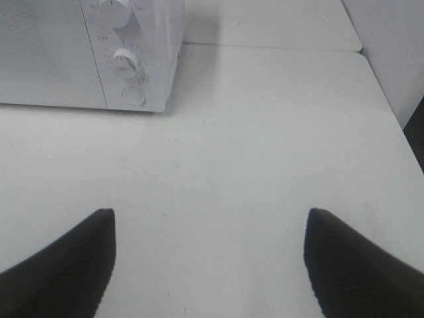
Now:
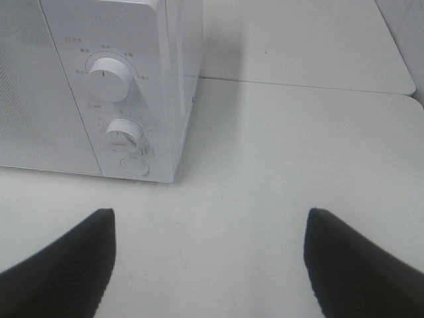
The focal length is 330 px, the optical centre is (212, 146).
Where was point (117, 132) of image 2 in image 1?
[120, 57]
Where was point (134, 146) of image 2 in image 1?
[134, 70]
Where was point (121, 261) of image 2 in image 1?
[126, 164]
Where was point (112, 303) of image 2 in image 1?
[121, 190]
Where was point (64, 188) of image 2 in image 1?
[76, 120]
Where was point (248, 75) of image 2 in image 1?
[225, 41]
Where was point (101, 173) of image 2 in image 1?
[106, 106]
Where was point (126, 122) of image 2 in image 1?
[127, 51]
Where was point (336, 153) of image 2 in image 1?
[296, 92]
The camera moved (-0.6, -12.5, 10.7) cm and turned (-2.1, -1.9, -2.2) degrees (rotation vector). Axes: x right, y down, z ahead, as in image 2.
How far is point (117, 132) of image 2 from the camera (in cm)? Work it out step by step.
In image 1: (120, 57)
Lens distortion: small
Corrected for the turn = (120, 57) rotated by (2.1, 1.9, 2.2) degrees = (134, 41)
Shift in y = 41 - 132 = -91 px
Pixels from centre = 41 - 146 = -105 px
Depth = (focal length * move down - pixels from centre * move ahead) / shift = (330 * (-12.5) - (-105) * 10.7) / (-91) = (-4125 - (-1123.5)) / (-91) = -3001.5 / (-91) = 33.0 cm
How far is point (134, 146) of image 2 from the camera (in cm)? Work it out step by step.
In image 1: (134, 70)
Lens distortion: small
Corrected for the turn = (134, 70) rotated by (2.1, 1.9, 2.2) degrees = (148, 55)
Shift in y = 55 - 146 = -91 px
Pixels from centre = 55 - 146 = -91 px
Depth = (focal length * move down - pixels from centre * move ahead) / shift = (330 * (-12.5) - (-91) * 10.7) / (-91) = (-4125 - (-973.7)) / (-91) = -3151.3 / (-91) = 34.6 cm
